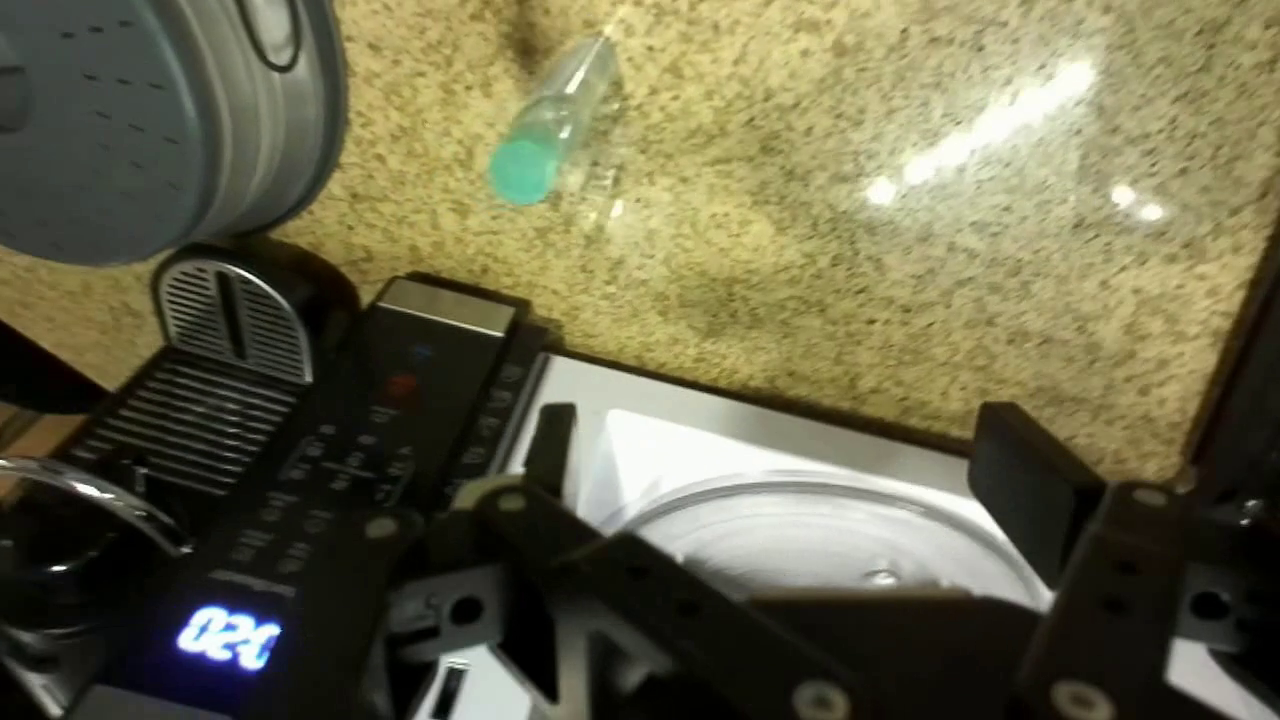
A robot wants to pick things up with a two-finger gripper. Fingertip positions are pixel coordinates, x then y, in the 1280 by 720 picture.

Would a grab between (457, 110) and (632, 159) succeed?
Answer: Yes

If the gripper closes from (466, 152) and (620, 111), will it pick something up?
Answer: Yes

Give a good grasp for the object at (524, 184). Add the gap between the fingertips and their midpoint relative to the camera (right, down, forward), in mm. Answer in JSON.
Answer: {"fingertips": [[493, 96], [595, 170]], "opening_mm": 47, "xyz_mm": [-38, -88, 284]}

